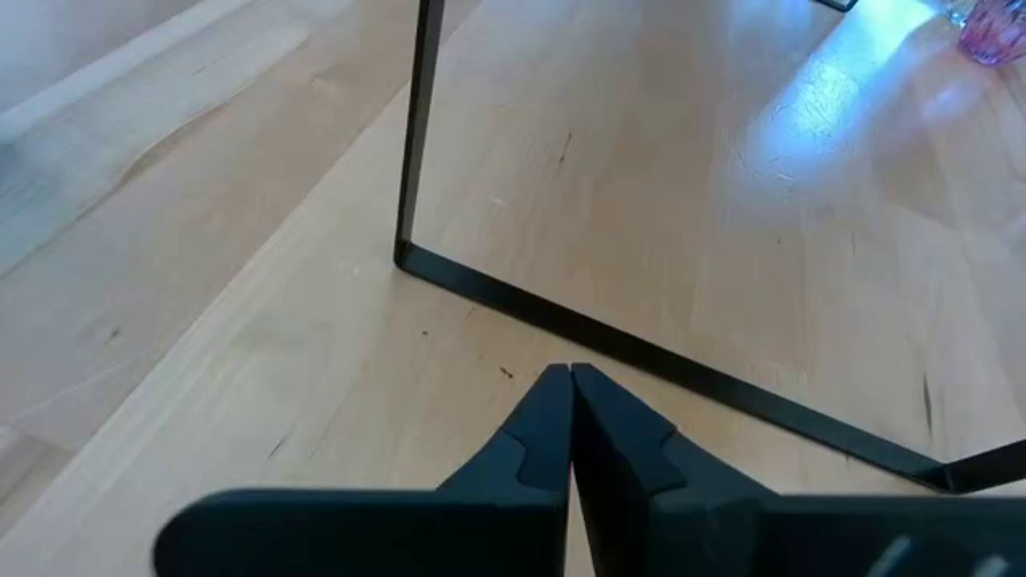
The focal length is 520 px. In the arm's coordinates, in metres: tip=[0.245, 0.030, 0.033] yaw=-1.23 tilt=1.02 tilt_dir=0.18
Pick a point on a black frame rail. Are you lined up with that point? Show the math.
Black frame rail: pixel (988, 470)
Spot straight below the gripper: (510, 459)
Error right in the image ≈ 0.163 m
Error up in the image ≈ 0.008 m (measured parallel to the ground, though from here the point appears below the landing spot)
Image right, in the arm's axes = (cos(yaw), sin(yaw)) = (cos(-1.23), sin(-1.23)) = (0.334, -0.942)
Image up, in the arm's axes = (-sin(yaw), cos(yaw)) = (0.942, 0.334)
Move = error right × image right + error up × image up = 0.163 × (0.334, -0.942) + 0.008 × (0.942, 0.334) = (0.062, -0.151) m
Goal = tip + move = (0.245, 0.030) + (0.062, -0.151) = (0.307, -0.121) m
Length of the move = √(0.062² + (-0.151)²) = 0.163 m
Lined up (within 0.02 m)? 0.163 ≥ 0.02, so no
